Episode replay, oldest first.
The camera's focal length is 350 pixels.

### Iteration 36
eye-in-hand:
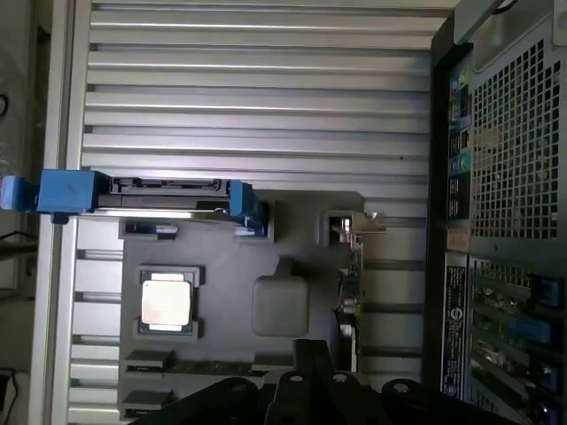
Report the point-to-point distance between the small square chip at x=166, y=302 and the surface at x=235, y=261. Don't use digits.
seven centimetres
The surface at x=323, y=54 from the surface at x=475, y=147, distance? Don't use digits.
sixteen centimetres
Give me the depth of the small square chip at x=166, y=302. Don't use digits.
thirty centimetres

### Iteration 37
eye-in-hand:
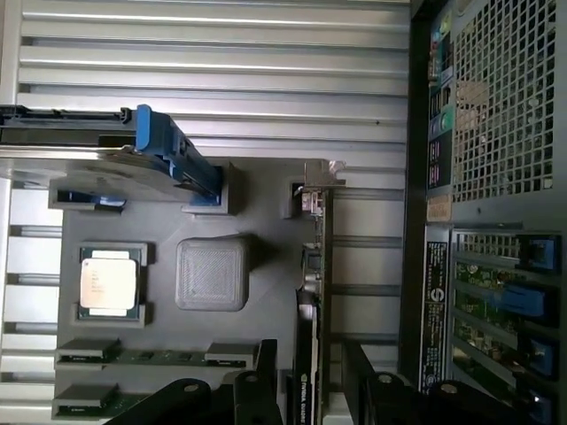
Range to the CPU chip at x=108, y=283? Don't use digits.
twenty-six centimetres
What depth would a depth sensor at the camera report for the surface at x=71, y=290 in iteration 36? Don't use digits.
thirty-three centimetres

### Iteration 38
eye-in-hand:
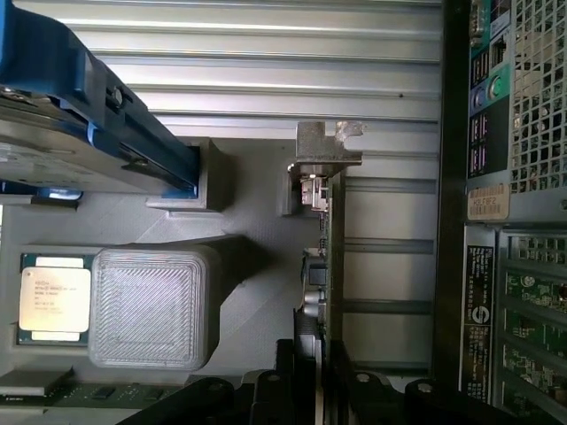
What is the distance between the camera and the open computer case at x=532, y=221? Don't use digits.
fifteen centimetres
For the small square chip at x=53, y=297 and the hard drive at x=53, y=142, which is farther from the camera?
the small square chip
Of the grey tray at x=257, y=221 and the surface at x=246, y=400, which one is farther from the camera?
the grey tray at x=257, y=221

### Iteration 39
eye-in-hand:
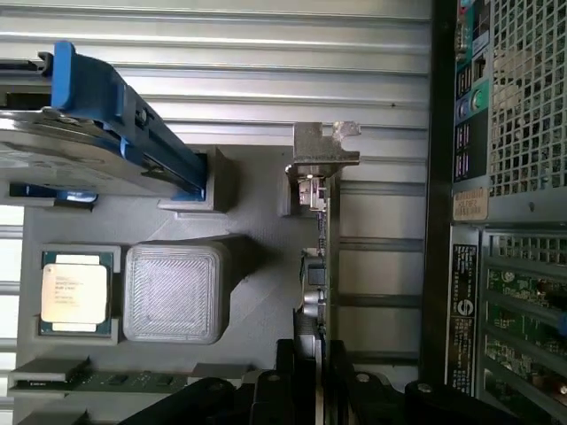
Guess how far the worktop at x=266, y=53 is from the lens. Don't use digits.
twenty-five centimetres

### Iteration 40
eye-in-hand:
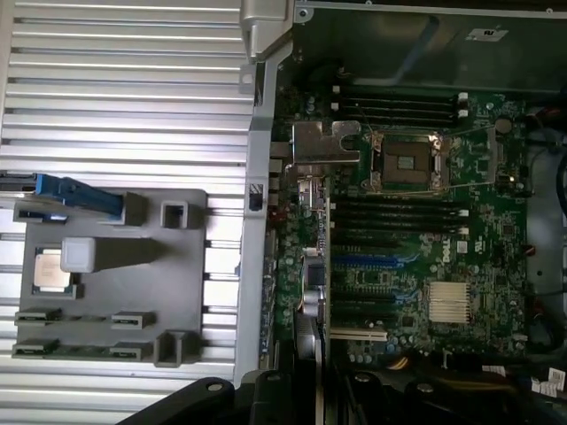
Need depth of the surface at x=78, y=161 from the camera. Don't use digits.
forty-four centimetres
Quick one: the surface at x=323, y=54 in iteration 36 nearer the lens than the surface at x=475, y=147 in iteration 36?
nope
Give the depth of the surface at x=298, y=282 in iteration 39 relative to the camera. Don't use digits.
twenty-four centimetres
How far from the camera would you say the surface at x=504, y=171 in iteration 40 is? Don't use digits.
forty-one centimetres
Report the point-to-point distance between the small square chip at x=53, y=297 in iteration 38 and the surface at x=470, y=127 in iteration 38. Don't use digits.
twenty-seven centimetres
